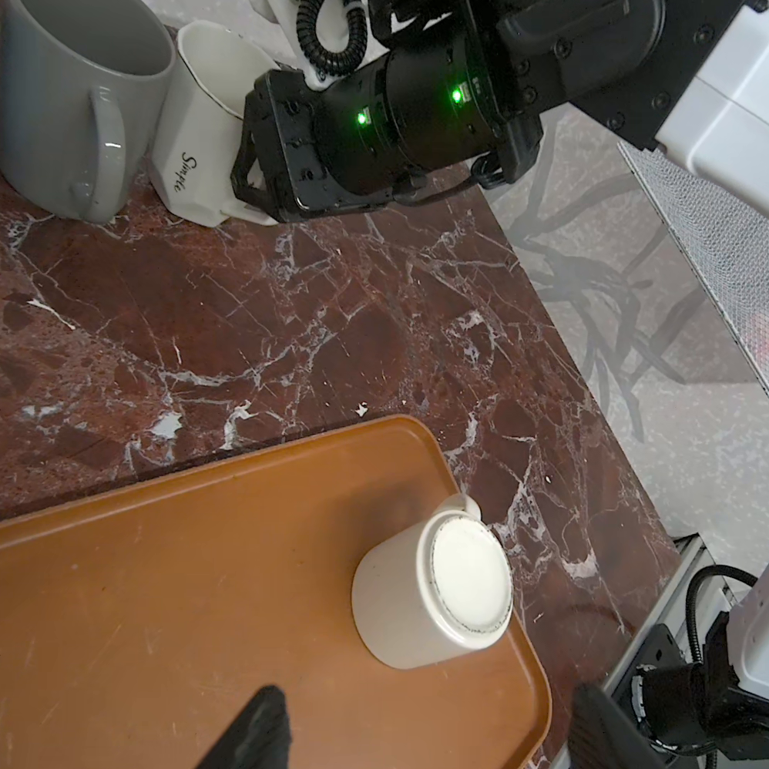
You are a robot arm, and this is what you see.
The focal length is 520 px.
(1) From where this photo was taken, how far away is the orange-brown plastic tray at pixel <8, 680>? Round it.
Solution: approximately 24 centimetres
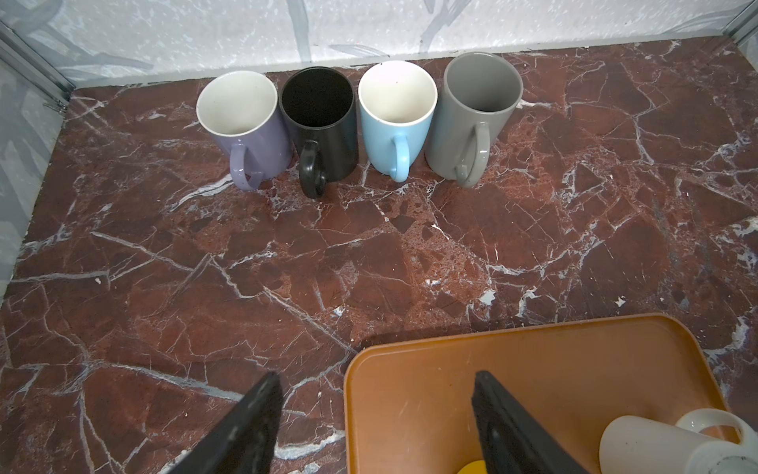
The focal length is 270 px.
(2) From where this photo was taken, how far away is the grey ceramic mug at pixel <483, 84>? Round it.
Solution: approximately 30 centimetres
